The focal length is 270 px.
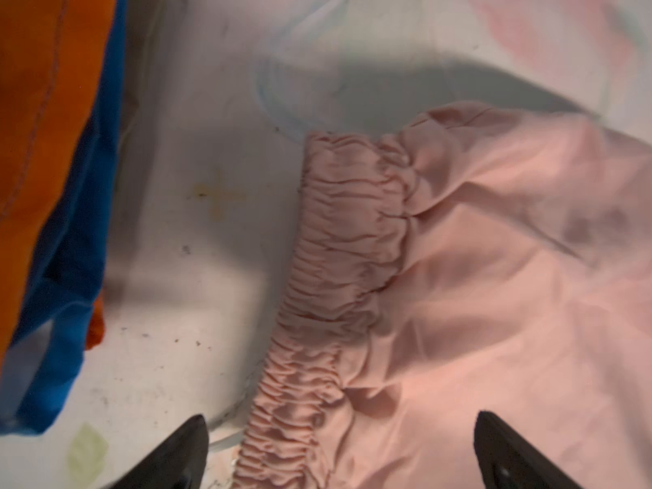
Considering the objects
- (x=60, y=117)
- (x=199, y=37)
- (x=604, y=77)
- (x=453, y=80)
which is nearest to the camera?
(x=60, y=117)

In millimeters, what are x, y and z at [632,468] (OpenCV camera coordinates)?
(262, 178, 206)

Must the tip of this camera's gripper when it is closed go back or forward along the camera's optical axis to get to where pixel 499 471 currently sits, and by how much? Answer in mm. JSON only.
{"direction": "back", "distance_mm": 20}

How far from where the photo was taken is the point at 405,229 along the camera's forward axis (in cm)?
13.9

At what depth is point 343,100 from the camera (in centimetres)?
14.6

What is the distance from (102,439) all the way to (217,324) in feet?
0.238

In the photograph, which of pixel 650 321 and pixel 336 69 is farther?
pixel 650 321

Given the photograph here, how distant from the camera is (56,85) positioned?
7.8 cm

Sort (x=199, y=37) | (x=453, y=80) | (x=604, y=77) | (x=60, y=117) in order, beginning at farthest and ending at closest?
(x=604, y=77) > (x=453, y=80) > (x=199, y=37) > (x=60, y=117)

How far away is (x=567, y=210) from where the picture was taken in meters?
0.165

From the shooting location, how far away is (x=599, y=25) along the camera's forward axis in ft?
0.593

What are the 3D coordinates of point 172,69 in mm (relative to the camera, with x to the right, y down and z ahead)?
(-66, -70, 127)

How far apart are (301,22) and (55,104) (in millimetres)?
106

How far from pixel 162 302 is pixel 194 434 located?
69mm

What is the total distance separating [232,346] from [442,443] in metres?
0.147

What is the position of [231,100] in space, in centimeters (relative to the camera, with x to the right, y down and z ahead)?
(-4.3, -6.1, 13.4)

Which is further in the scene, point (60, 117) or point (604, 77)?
point (604, 77)

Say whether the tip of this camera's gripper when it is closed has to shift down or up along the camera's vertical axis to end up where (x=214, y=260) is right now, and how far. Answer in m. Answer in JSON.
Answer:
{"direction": "up", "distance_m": 0.050}

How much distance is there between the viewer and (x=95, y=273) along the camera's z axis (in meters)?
0.105

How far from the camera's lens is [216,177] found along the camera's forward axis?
5.29 inches

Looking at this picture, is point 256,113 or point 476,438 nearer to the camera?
point 476,438

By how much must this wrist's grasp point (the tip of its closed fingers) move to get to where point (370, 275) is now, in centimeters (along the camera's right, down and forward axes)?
(1.8, -4.2, 4.5)

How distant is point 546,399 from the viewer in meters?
0.184

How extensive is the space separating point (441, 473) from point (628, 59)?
29.6 centimetres

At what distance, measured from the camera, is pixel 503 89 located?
16.8cm

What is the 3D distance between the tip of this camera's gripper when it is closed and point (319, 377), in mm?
39

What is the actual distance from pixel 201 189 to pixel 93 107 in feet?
0.158
